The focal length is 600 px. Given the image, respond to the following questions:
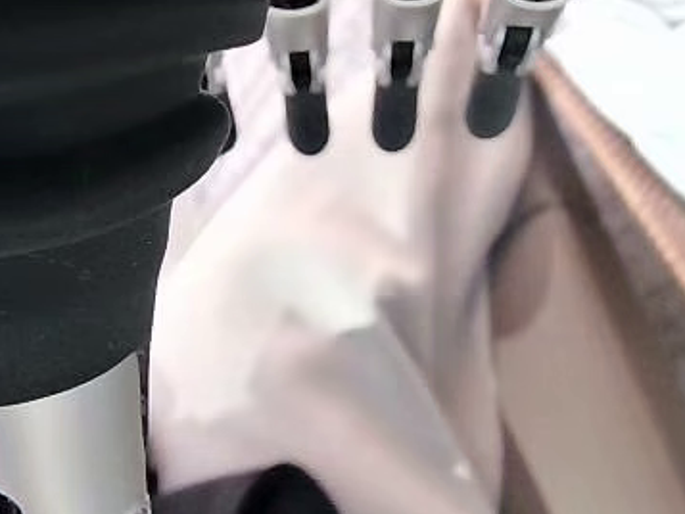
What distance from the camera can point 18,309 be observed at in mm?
79

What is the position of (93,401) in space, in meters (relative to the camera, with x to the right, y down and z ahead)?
(-0.040, 0.023, 0.093)

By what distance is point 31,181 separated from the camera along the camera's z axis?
63 mm

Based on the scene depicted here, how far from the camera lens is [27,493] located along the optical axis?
0.096 metres

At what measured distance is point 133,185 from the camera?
0.070 metres

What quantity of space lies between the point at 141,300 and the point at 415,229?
267mm

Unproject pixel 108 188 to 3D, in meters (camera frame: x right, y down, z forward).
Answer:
(-0.027, -0.008, 0.068)

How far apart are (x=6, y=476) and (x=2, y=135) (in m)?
0.061

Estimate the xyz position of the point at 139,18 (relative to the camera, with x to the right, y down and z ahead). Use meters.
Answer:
(-0.020, -0.023, 0.060)

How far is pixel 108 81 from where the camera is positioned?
2.49 inches

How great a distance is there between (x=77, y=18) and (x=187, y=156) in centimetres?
2.2

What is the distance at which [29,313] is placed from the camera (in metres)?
0.080

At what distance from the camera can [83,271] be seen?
80 millimetres

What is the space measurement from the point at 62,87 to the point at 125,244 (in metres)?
0.026

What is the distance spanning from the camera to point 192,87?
0.077 m

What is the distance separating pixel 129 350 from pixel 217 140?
3.7cm

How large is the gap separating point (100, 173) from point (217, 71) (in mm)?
89

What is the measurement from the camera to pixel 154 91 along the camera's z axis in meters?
0.071
